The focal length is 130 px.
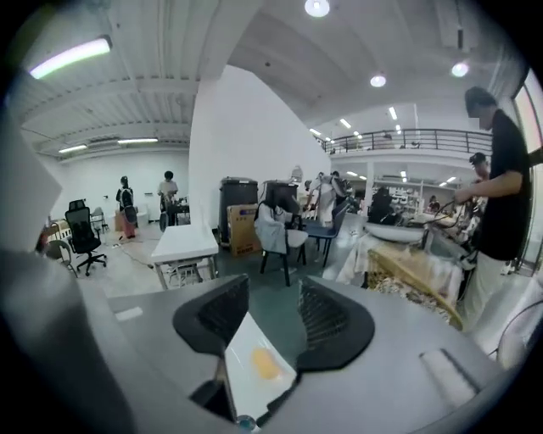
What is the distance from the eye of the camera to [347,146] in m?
5.052

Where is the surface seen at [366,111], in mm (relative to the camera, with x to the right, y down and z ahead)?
(4184, -4659, 4116)

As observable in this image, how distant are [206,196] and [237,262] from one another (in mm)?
888

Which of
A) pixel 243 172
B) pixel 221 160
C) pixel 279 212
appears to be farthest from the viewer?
pixel 243 172

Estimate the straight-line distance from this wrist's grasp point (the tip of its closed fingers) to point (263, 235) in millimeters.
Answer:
1105

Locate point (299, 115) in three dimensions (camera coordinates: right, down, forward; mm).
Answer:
(1317, -5358, 5924)

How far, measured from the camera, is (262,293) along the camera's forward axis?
1047mm

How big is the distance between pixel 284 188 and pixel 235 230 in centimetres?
111.6

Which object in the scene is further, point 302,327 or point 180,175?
point 180,175

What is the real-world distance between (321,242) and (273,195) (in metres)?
1.171

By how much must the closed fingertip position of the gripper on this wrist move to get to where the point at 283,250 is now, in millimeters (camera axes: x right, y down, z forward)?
(84, 265, 970)

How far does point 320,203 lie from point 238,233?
1762 millimetres

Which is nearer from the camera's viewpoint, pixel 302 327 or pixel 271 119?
pixel 302 327

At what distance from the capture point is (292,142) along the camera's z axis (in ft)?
9.475

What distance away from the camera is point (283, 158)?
2819mm

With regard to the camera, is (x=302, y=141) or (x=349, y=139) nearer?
(x=302, y=141)

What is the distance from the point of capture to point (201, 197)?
4.442 feet

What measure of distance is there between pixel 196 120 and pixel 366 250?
6.525ft

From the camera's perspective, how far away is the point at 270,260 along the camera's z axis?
159.7 centimetres

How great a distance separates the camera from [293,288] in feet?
3.672

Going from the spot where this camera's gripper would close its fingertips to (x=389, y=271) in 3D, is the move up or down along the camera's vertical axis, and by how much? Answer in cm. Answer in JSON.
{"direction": "down", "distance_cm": 26.3}

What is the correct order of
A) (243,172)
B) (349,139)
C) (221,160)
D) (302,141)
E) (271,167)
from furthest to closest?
(349,139) → (302,141) → (271,167) → (243,172) → (221,160)

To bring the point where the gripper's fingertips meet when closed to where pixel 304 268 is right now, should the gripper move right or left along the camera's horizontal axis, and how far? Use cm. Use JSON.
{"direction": "right", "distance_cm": 35.8}

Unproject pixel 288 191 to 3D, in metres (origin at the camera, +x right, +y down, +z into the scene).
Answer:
(0.248, -0.400, 2.231)

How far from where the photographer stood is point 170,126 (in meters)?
2.279

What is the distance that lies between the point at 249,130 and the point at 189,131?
75.11 inches

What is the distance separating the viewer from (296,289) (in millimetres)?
1109
